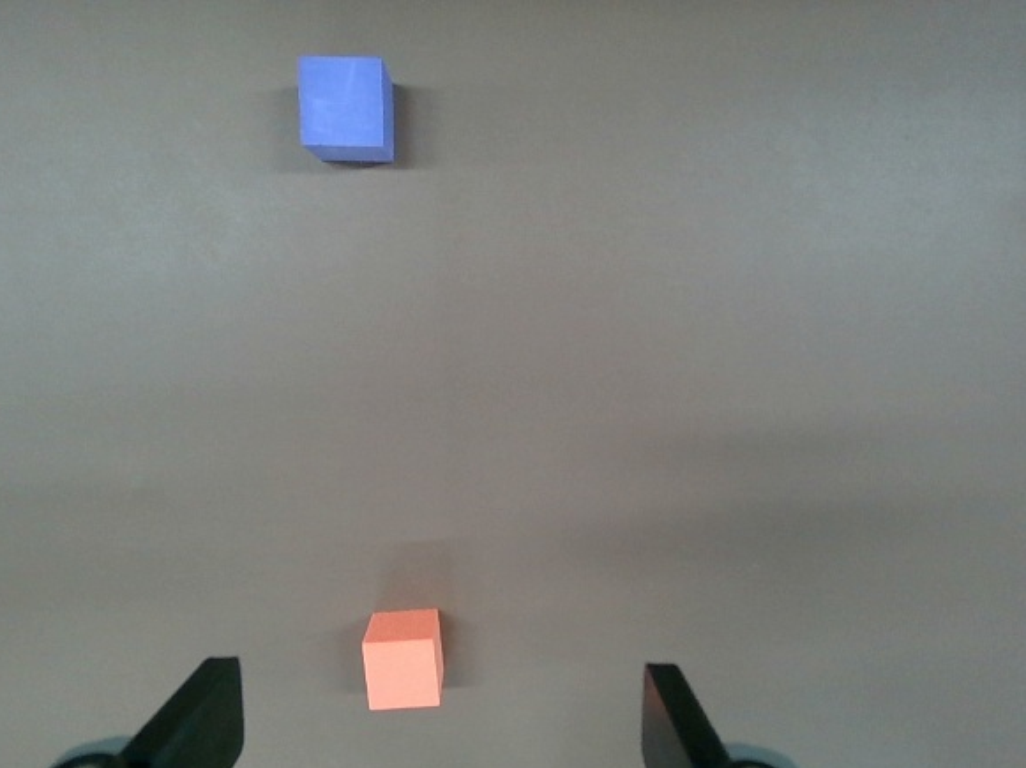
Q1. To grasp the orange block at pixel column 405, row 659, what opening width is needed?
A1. 6.7 centimetres

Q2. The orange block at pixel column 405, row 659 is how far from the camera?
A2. 57.8 centimetres

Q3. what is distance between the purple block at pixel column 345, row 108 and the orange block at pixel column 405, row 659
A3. 43.5 centimetres

